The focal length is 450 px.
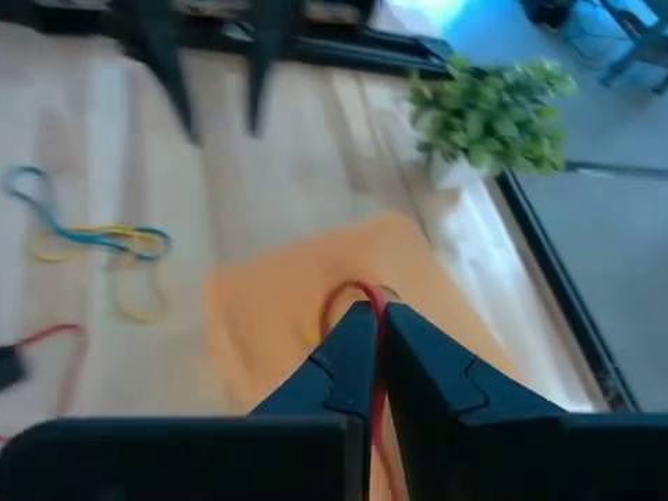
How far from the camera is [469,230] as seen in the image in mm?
504

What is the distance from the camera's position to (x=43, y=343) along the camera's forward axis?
30.8cm

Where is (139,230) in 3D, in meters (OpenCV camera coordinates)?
(-0.158, -0.017, 0.373)

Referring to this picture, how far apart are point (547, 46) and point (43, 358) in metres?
3.467

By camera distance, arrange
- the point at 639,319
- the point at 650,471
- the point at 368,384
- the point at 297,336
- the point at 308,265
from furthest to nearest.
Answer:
the point at 639,319, the point at 308,265, the point at 297,336, the point at 368,384, the point at 650,471

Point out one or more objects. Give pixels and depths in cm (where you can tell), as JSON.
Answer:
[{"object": "red rubber band", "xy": [379, 309]}, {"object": "bin", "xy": [317, 301], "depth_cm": 39.2}]

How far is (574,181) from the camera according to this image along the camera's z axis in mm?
2259

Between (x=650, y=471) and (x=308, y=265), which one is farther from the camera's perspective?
(x=308, y=265)

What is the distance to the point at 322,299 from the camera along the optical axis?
0.394m

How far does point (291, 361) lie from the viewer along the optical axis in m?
0.356

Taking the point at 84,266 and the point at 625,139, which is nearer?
the point at 84,266

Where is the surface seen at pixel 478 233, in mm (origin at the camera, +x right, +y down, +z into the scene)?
(162, -20, 506)

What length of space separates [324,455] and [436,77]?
2.185 feet

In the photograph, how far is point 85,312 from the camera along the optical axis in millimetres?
327

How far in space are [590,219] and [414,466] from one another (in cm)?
238.9

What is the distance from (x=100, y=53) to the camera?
0.464 metres

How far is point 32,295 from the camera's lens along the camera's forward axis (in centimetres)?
32.1

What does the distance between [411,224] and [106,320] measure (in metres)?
0.296
